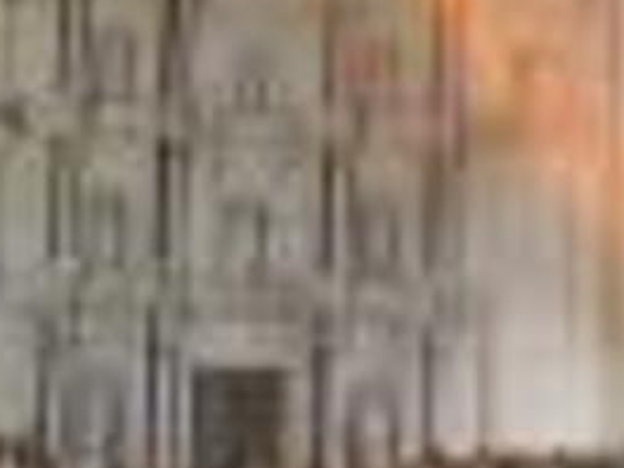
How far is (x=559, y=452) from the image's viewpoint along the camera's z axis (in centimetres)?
5539

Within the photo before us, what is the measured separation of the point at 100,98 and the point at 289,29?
3212 mm

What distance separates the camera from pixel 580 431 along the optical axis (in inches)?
2365

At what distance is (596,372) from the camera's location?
197ft

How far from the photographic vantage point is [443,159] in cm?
6141

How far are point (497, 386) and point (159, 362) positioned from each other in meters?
5.24

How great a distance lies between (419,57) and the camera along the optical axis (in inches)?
2435

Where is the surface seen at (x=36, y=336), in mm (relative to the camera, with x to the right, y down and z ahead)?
(-4264, 1592, 60341)

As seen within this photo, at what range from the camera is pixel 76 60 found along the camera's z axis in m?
61.7

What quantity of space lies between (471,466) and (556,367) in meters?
11.9

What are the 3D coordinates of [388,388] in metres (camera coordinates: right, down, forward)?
(1.19, 2.40, 60.39)

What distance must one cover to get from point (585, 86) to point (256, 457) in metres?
8.12

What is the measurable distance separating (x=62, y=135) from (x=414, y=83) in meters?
5.64

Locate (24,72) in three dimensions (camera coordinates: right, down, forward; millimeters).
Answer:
(-4546, -2562, 61587)

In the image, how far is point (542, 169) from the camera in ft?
202

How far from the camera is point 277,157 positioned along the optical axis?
201 ft

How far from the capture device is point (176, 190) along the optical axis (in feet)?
201

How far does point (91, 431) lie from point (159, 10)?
6989 mm
